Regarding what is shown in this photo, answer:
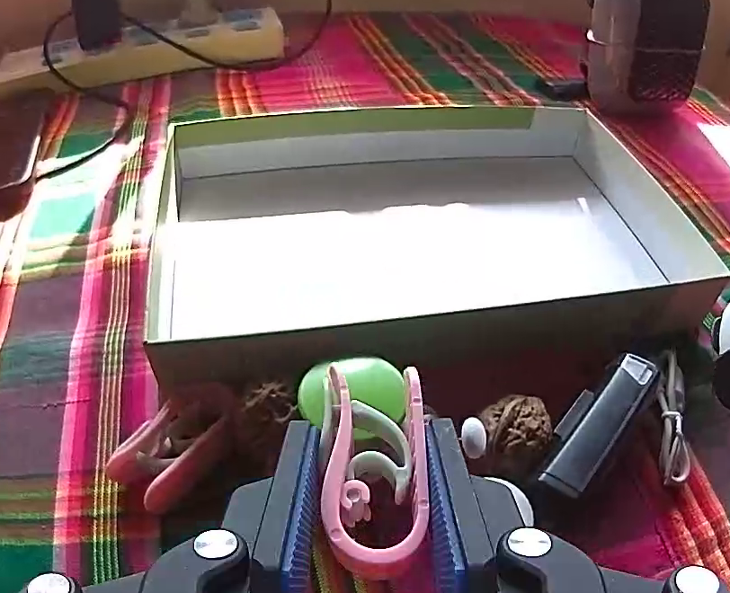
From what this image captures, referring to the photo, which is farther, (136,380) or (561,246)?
(561,246)

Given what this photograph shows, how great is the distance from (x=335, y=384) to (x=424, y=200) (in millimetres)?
177

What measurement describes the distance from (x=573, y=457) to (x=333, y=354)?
0.085 m

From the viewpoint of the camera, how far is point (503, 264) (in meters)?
0.254

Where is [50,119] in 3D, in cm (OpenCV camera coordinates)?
(-23.3, -13.2, 34.9)

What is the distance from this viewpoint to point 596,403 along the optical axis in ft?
0.564

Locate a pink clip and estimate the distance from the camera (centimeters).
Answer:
(340, 494), 10.4 centimeters

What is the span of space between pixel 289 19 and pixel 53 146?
28.5 centimetres

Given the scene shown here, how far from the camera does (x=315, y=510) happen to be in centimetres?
10.2

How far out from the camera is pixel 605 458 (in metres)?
0.156

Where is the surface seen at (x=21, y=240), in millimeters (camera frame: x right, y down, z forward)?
(-181, -29, 251)

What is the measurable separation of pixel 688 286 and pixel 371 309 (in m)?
0.135

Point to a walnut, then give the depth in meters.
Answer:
(517,419), 0.169 meters

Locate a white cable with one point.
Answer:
[670,432]

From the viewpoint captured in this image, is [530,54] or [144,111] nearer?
[144,111]

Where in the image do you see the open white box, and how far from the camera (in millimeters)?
[422, 234], 265 millimeters

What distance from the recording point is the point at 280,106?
1.181 feet

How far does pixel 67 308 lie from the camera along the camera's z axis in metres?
0.223

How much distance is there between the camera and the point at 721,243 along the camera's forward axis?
28.4cm

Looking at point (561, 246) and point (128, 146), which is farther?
point (128, 146)

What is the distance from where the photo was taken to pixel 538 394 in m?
0.204
